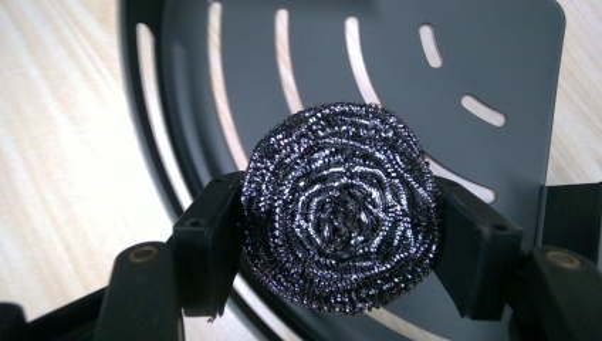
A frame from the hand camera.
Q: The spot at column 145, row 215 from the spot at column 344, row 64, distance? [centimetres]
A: 14.3 centimetres
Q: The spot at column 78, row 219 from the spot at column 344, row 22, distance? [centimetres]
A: 19.4 centimetres
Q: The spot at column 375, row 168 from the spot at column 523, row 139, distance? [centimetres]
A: 13.8 centimetres
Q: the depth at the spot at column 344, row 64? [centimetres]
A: 17.1 centimetres
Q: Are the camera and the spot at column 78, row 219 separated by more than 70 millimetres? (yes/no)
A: Yes
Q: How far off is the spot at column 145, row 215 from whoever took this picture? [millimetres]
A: 178 millimetres
